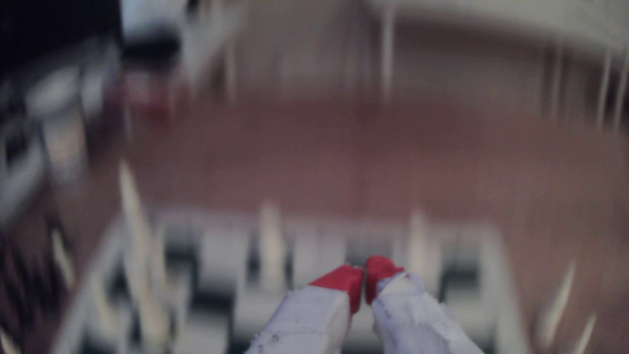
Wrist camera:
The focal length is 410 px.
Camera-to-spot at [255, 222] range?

I'd estimate 36.8 centimeters.

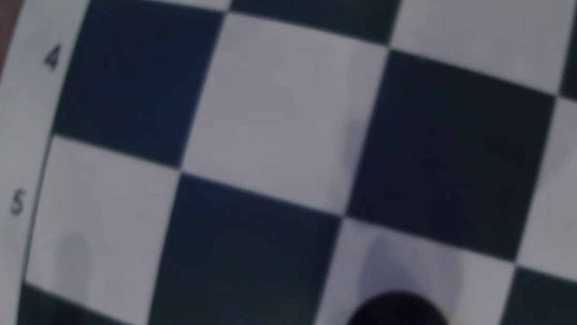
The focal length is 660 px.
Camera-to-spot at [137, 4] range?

I'd estimate 14.0 centimeters.

